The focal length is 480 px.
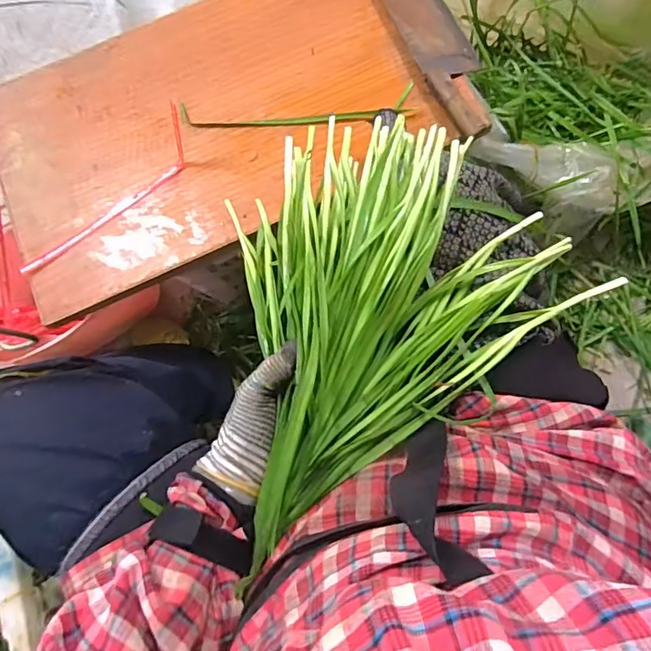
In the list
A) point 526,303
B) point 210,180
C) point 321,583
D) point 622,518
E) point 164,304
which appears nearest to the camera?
point 321,583

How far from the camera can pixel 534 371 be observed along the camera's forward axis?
0.40 metres

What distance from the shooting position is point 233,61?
0.65 meters

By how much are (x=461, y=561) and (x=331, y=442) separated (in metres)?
0.13

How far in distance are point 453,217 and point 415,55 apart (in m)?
0.33

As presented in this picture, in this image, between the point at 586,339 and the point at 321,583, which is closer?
the point at 321,583

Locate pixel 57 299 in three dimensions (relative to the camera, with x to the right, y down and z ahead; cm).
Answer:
(-32.5, -3.5, 62.5)

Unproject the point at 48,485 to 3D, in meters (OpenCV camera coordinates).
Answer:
(-0.221, 0.127, 0.422)

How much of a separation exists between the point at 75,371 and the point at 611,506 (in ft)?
1.58

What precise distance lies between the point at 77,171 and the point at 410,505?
607 mm

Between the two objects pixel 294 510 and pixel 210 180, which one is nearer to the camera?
pixel 294 510

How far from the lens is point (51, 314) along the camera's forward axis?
2.056 feet

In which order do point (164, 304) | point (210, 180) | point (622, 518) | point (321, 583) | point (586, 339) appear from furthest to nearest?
point (164, 304) → point (586, 339) → point (210, 180) → point (622, 518) → point (321, 583)

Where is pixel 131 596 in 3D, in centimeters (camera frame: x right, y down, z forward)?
(-11.8, 16.7, 32.5)

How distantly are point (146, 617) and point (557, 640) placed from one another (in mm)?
247

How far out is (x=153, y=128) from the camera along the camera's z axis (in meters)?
0.64

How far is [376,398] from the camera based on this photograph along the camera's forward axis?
364mm

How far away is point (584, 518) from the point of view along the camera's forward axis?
1.027ft

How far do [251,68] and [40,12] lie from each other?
77.5 centimetres

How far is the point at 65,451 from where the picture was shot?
42.7 centimetres

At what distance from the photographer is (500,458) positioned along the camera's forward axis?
338 millimetres

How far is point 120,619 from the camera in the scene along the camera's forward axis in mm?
313

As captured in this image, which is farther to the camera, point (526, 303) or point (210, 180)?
point (210, 180)
